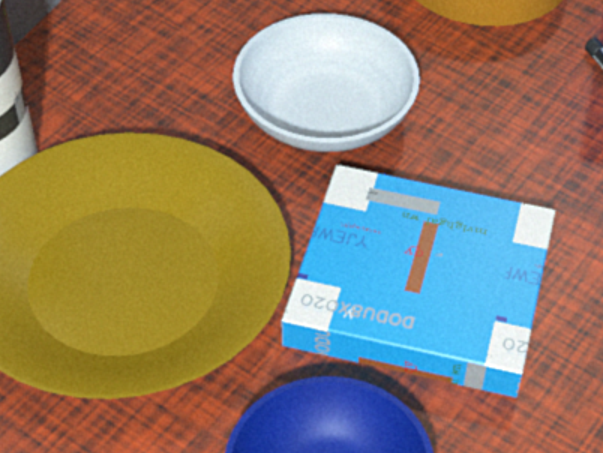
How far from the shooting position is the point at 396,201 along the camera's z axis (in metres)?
0.70

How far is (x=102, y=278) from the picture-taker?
68.6 cm

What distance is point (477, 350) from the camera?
634 millimetres

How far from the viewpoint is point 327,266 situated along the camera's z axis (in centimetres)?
66.7

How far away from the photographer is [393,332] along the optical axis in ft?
2.10

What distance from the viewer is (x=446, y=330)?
25.26 inches

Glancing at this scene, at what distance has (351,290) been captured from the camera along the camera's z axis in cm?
65.8

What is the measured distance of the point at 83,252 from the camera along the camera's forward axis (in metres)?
0.70
